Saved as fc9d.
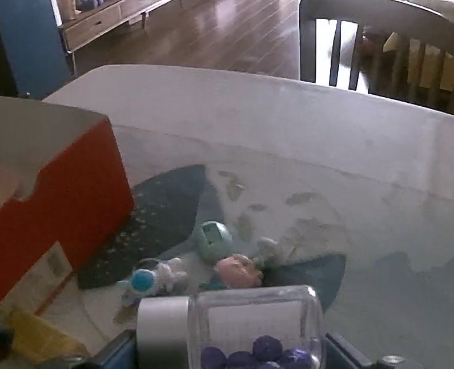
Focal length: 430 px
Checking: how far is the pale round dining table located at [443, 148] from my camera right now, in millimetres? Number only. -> 464
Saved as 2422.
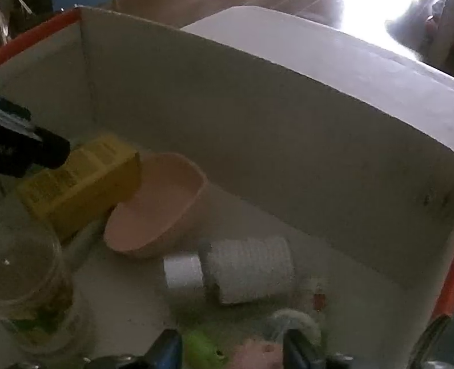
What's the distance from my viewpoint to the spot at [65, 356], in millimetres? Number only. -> 190
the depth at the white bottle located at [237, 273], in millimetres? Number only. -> 209
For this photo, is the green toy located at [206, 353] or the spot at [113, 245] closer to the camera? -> green toy located at [206, 353]
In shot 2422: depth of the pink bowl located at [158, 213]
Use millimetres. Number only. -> 256
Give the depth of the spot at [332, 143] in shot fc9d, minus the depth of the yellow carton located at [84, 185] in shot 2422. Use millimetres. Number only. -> 247
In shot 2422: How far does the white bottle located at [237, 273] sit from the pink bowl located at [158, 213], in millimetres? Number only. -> 71
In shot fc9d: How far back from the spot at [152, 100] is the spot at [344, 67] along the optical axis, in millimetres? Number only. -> 1808
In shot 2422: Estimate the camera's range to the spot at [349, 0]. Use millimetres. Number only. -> 2509
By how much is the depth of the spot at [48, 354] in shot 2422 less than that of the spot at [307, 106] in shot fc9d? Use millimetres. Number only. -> 369
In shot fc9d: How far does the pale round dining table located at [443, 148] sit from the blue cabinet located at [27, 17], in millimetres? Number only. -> 2339
